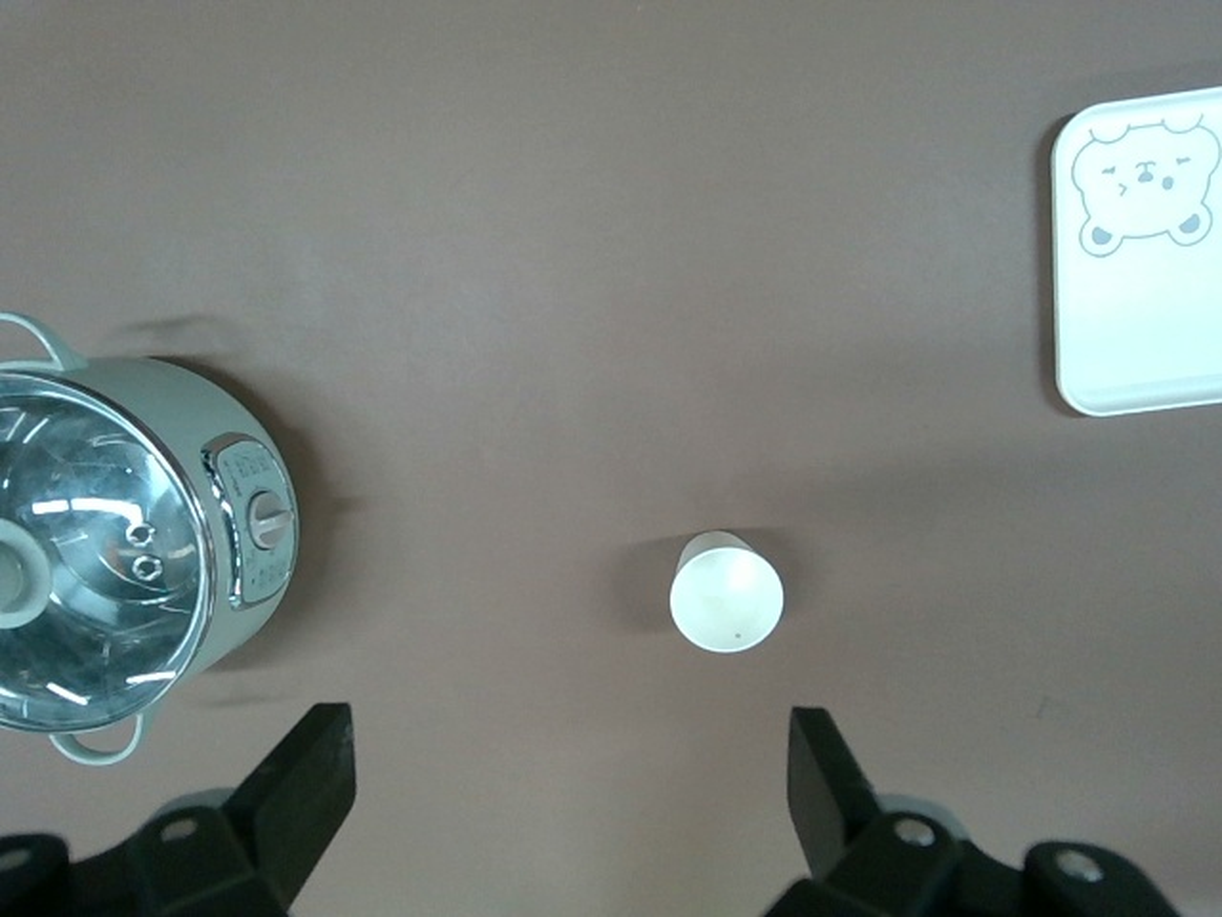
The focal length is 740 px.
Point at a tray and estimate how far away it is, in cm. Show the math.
Position in the image: (1135, 163)
Edge pixels: (1137, 100), (1137, 411)
Size in pixels = 411 - 100 = 311 px
Real size ~ 22.1 cm
Distance = focal length * real size / size in pixels = 740 * 22.1 / 311 = 52.6 cm
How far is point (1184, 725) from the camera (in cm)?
60.2
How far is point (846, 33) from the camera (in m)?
0.522
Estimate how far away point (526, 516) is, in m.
0.593
